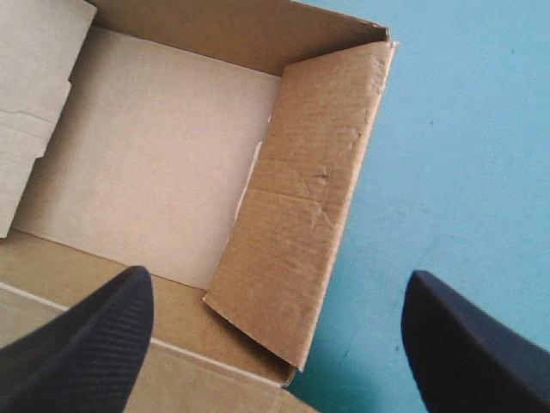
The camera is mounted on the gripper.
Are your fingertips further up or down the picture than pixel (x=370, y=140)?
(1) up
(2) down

2

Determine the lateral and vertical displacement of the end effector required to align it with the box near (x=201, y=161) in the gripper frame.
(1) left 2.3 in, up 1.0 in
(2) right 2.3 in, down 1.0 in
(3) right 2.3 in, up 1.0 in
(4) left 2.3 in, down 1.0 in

4

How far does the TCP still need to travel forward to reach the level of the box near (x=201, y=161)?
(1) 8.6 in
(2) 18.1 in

1

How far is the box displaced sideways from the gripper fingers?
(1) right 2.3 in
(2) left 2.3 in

2

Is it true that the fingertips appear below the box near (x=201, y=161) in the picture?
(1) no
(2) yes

2

